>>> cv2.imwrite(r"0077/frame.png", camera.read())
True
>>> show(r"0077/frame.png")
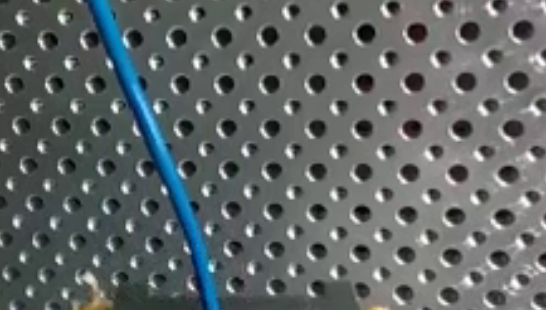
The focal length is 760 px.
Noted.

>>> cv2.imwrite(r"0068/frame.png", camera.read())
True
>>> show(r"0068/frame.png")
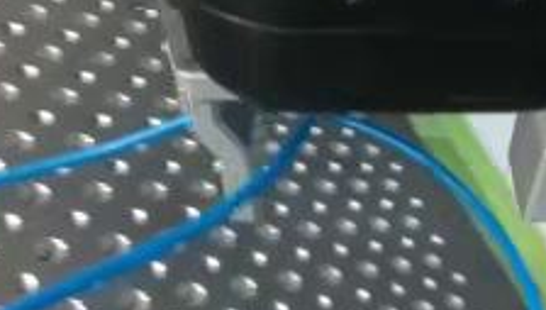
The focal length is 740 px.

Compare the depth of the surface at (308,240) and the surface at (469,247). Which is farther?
The surface at (469,247)
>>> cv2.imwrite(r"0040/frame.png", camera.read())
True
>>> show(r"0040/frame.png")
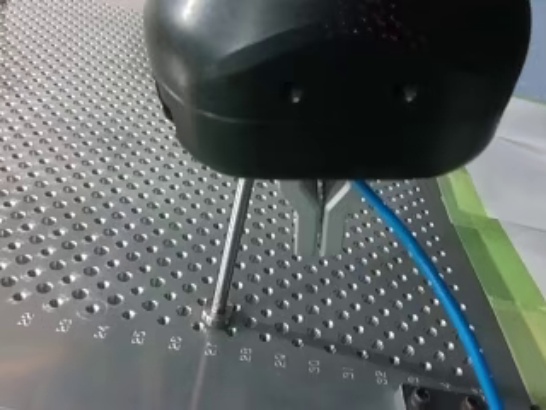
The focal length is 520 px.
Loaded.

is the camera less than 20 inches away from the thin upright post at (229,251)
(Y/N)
Y
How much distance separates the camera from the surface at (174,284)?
12.7 inches
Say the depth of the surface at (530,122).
30.8 inches
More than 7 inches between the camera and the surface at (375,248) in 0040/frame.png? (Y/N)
Y
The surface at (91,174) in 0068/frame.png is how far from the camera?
9.8 inches
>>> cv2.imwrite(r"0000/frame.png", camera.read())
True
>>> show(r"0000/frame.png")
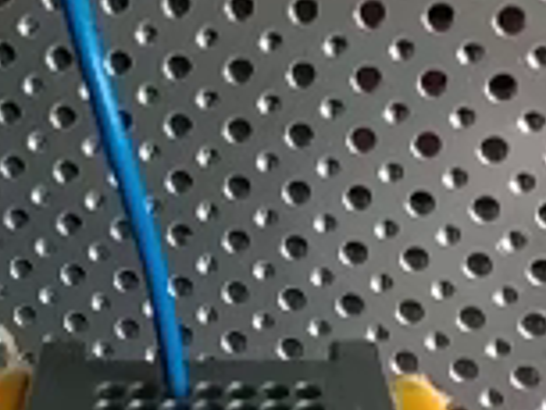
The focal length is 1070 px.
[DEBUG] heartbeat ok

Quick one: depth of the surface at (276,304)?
14.7 inches
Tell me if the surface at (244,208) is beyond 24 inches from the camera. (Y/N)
N
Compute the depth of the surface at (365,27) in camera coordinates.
13.1 inches
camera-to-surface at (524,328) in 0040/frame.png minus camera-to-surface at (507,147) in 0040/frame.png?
-12.1 inches
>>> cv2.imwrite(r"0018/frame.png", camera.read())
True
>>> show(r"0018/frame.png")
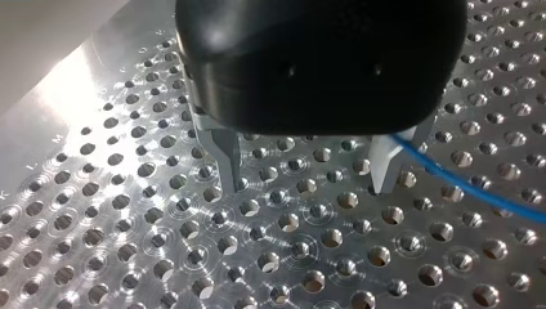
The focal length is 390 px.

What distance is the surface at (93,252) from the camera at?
7.0 inches
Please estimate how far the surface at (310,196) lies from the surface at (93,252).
4.0 inches
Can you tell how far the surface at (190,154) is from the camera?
8.0 inches
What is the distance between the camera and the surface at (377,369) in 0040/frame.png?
11.9 inches
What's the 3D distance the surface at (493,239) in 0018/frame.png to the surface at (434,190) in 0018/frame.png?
1.2 inches
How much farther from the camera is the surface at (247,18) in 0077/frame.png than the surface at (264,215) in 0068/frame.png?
1.9 inches
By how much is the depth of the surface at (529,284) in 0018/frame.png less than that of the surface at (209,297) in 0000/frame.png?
9.1 inches
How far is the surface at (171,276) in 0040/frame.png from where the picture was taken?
13.0 inches
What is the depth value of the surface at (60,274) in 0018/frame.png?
6.8 inches
